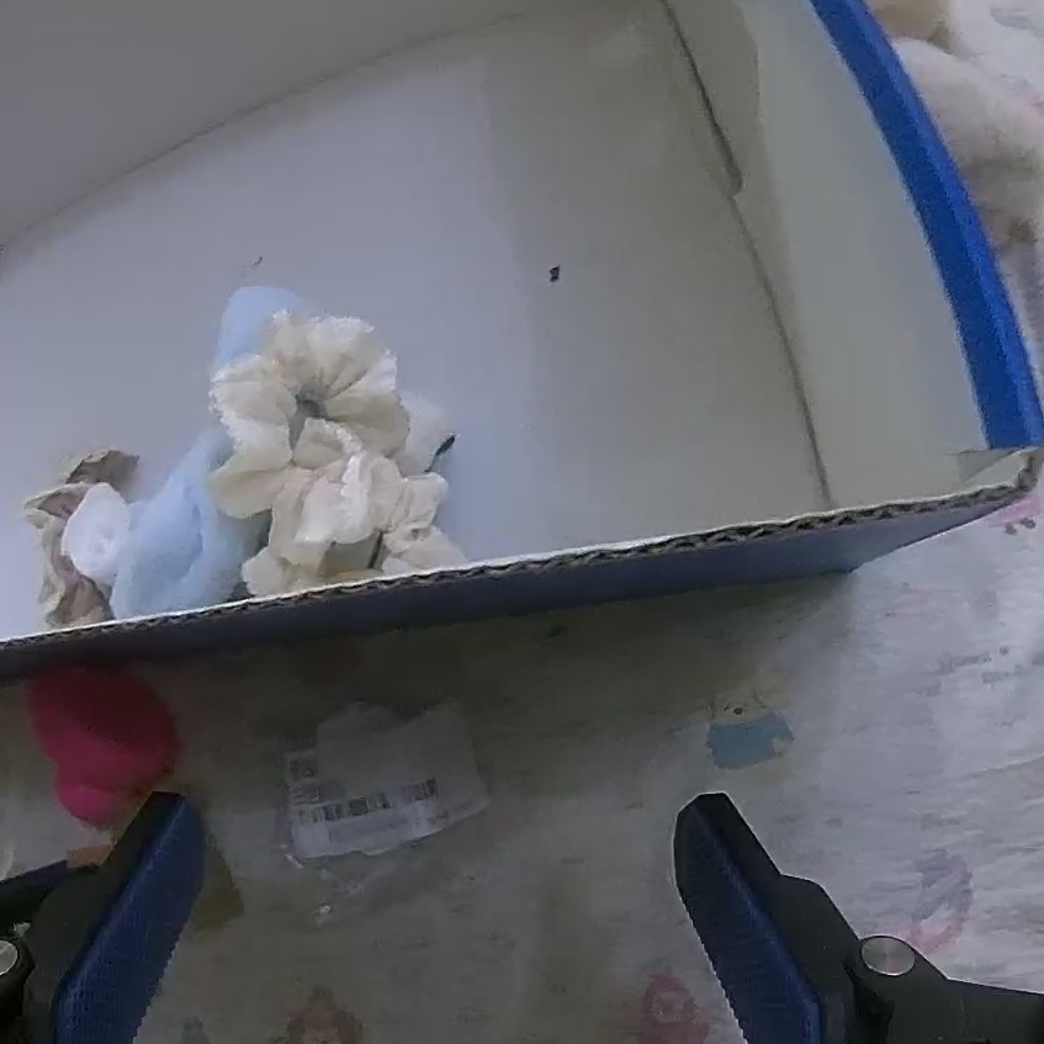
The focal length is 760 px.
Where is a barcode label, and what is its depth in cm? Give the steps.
Position in the image: (383, 803)
Edges: (360, 705), (395, 850)
Span in pixels = √((395 - 360)² + (850 - 705)²) = 149 px
True span ≈ 3.9 cm
Distance = focal length · true span / span in pixels = 760 · 3.9 / 149 = 19.9 cm
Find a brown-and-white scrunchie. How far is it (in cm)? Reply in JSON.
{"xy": [81, 531], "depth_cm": 18.1}
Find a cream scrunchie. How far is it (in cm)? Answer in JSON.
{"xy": [328, 457], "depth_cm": 15.5}
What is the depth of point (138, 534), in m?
0.171
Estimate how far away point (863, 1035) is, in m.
0.061
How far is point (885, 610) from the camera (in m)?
0.163
